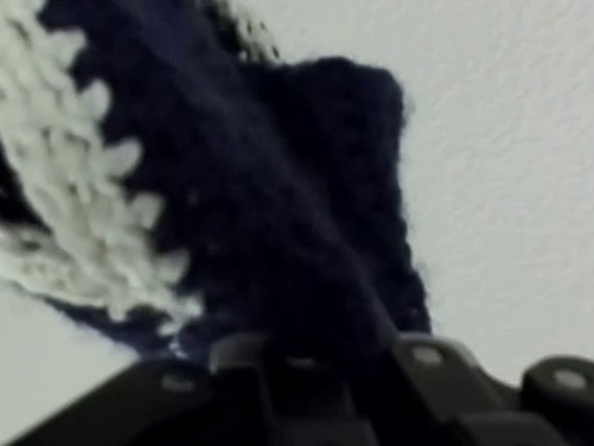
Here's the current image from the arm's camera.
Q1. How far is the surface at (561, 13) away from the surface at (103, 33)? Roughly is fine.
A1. 554 mm

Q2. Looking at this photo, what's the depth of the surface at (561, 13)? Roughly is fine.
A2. 620 mm

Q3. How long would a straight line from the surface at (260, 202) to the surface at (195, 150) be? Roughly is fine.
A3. 13 mm

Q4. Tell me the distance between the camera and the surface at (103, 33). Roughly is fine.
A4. 116 mm

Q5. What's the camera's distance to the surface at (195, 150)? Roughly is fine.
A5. 124 mm

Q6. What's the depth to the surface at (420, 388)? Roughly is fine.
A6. 124 mm

